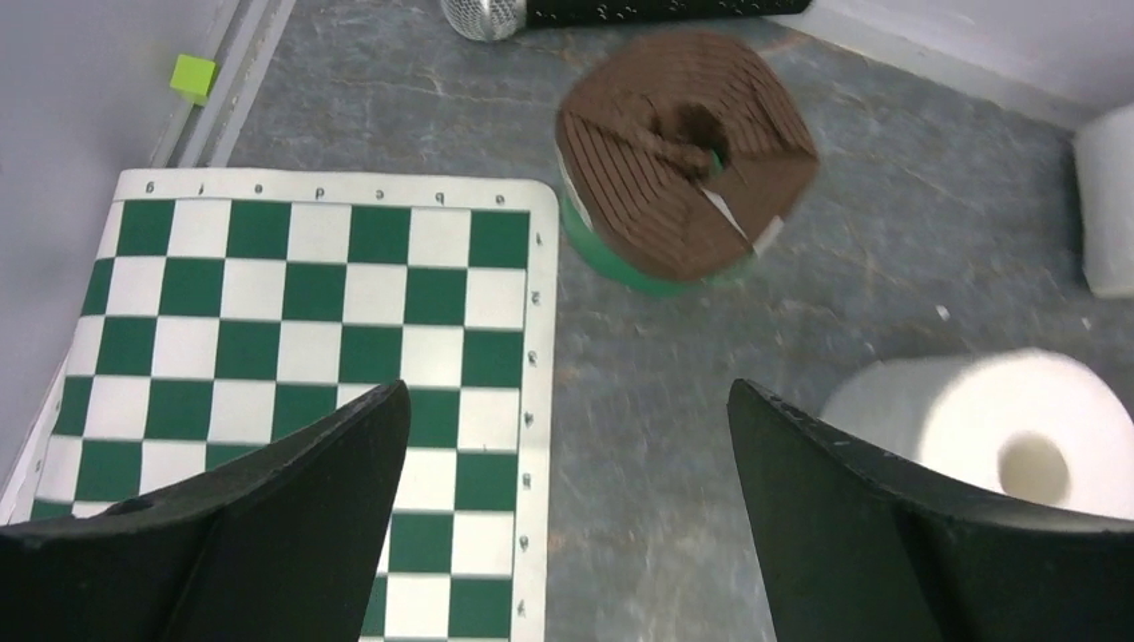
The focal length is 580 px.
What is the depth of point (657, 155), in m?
0.256
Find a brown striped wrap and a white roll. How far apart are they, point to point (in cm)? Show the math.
Brown striped wrap: at (682, 100), depth: about 26.1 cm
White roll: at (1103, 139), depth: about 34.0 cm
Gap across the image: about 26.5 cm
Depth gap = 34.0 - 26.1 = 7.9 cm
Distance = sqrt(gap across the image^2 + depth gap^2) = sqrt(26.5^2 + 7.9^2) = 27.7 cm
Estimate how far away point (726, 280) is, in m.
0.368
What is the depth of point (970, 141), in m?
0.385
